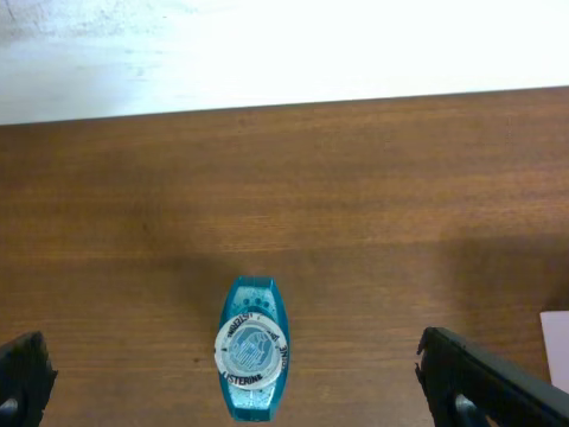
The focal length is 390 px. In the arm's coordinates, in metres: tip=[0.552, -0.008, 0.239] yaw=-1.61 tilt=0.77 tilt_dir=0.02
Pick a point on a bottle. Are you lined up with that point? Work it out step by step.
Bottle: at (253, 343)
Going straight down, the gripper lands at: (247, 346)
Error right in the picture ≈ 0.002 m
Error up in the picture ≈ 0.001 m
Picture right, in the arm's axes = (cos(yaw), sin(yaw)) = (cos(-1.61), sin(-1.61)) = (-0.039, -0.999)
Picture up, in the arm's axes = (-sin(yaw), cos(yaw)) = (0.999, -0.039)
Move = error right * picture right + error up * picture up = 0.002 * (-0.039, -0.999) + 0.001 * (0.999, -0.039) = (0.001, -0.002) m
Target = tip + move = (0.552, -0.008) + (0.001, -0.002) = (0.553, -0.010) m
Distance to move = sqrt(0.001^2 + (-0.002)^2) = 0.002 m
Lined up (within 0.02 m)? 0.002 < 0.02, so yes
